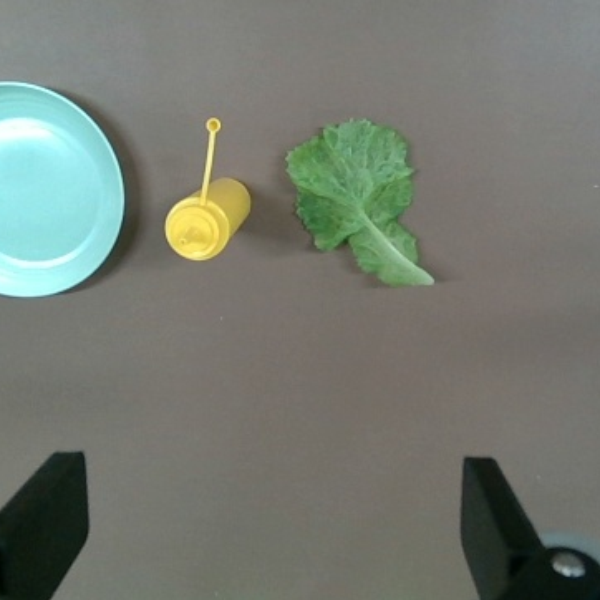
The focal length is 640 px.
**Question:** Should the green lettuce leaf at (348, 173) go left or right, in this view, to end up in line with the gripper? Format: JSON
**Answer:** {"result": "left"}

**Question:** From the green lettuce leaf at (348, 173) to the yellow squeeze bottle at (203, 222): what is the 3D move in camera-relative left/right, up/down and forward/back? Use meters. Count right and up and forward as positive. Format: JSON
**Answer:** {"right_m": -0.110, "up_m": -0.049, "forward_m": -0.127}

